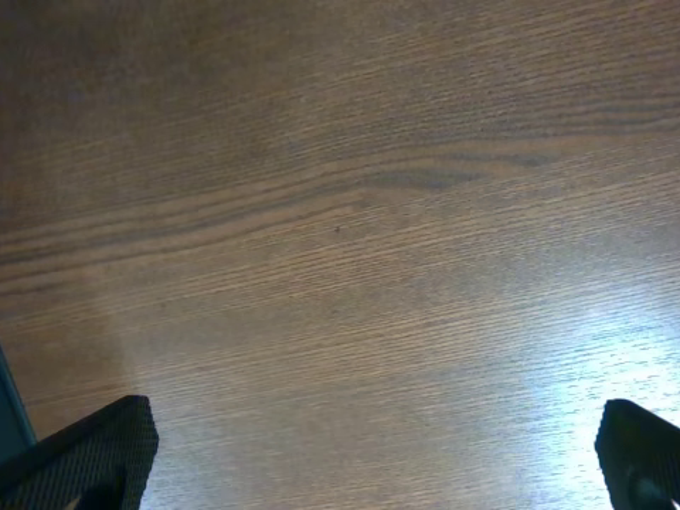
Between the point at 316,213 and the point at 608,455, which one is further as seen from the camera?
the point at 316,213

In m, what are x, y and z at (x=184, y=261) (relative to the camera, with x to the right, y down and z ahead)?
(-0.088, 0.004, 0.271)

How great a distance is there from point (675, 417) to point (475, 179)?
7.08 inches

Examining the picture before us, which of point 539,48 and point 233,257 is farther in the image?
point 233,257

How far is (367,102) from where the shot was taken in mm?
244

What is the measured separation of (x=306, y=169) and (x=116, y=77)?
0.379ft

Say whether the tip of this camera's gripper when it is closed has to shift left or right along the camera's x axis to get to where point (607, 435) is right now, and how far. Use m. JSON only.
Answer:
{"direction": "right", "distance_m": 0.047}

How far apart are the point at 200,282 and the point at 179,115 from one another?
0.094 meters

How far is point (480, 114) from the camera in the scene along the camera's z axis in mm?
238

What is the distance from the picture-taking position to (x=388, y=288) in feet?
0.847

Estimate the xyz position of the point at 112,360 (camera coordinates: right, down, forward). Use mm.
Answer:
(-136, 63, 287)

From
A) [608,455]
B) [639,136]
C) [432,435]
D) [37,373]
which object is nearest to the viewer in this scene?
[608,455]

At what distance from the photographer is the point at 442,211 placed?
24.8cm

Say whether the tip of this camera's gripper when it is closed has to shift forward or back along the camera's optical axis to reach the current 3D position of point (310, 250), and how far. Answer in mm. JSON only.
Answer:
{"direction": "forward", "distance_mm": 166}

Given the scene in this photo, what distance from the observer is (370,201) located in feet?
0.827

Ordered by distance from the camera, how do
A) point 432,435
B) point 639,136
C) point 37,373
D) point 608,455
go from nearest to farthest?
point 608,455, point 639,136, point 432,435, point 37,373

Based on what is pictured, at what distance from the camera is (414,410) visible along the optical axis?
0.267m

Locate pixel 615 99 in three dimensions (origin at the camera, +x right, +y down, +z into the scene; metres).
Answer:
(0.144, -0.081, 0.228)

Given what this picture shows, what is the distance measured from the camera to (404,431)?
27.0 centimetres

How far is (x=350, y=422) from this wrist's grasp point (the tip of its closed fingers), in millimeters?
191

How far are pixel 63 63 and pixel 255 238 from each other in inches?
5.61

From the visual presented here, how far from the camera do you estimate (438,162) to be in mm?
244

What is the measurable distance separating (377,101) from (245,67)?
2.88 inches

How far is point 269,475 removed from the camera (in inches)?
11.25

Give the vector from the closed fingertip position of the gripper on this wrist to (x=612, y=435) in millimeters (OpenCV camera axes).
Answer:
(46, 1, -9)

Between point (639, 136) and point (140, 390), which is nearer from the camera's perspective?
point (639, 136)

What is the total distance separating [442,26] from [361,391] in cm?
20.6
